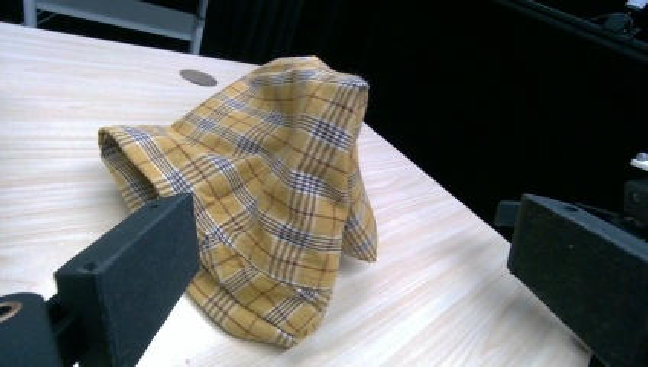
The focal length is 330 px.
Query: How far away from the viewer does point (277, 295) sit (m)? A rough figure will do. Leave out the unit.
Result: 0.19
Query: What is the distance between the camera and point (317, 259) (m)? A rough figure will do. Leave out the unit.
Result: 0.19
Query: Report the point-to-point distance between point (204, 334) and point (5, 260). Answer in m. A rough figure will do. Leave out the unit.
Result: 0.11
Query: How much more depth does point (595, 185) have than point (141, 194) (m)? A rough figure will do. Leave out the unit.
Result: 0.67
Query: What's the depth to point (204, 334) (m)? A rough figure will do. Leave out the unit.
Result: 0.19
